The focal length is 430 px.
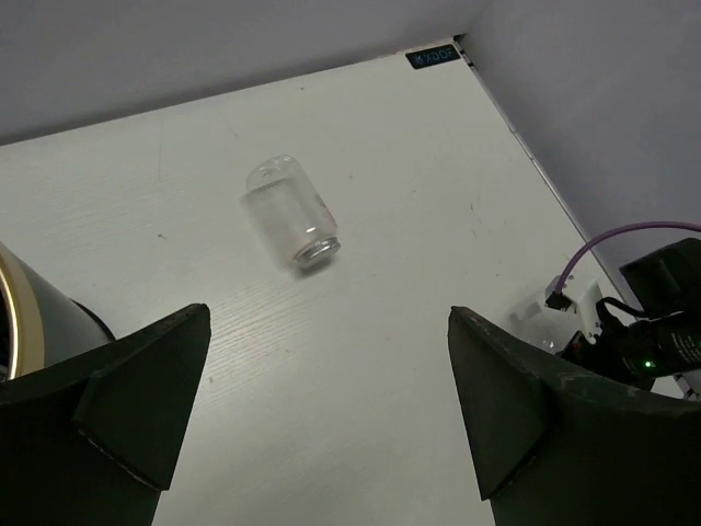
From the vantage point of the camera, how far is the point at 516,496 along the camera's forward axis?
0.292 feet

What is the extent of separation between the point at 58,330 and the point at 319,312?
0.305m

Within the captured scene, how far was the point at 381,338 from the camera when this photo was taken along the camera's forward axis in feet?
1.779

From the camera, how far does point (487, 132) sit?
717mm

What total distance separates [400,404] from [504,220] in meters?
0.332

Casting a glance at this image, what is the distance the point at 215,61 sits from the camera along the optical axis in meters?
0.541

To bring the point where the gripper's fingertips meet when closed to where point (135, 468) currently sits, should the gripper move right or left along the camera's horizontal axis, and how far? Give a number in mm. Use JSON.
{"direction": "left", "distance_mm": 43}

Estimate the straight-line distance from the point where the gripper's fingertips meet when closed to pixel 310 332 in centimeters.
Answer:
37.5

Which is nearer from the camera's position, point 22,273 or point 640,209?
point 22,273

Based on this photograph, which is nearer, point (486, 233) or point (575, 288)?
point (575, 288)

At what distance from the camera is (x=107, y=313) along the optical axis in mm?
459

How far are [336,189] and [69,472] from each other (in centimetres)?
53.9

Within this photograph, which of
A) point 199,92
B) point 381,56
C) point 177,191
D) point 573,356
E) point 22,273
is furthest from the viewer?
point 381,56

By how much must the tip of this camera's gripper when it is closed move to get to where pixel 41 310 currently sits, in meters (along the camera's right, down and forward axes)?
(-0.159, 0.007, 0.083)

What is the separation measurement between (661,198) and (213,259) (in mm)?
648

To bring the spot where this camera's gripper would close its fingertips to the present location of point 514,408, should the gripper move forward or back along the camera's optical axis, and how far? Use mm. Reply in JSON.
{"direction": "back", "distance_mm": 59}

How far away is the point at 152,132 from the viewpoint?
54.0cm

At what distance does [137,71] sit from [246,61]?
14.2 centimetres

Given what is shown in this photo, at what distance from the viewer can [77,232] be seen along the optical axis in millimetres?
476

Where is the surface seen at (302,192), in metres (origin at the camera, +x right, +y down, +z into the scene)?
(-0.053, -0.100, 0.576)

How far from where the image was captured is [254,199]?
21.75 inches

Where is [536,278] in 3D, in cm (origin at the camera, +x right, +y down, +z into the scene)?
(29.2, 1.8, 64.5)

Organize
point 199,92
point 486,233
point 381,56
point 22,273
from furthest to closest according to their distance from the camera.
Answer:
point 381,56 > point 486,233 > point 199,92 > point 22,273

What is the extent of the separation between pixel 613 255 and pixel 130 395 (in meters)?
0.808

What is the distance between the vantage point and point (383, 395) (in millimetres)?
519

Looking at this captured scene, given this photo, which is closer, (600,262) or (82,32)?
(82,32)

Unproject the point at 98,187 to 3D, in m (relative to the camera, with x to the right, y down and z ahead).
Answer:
(-0.285, -0.092, 0.498)
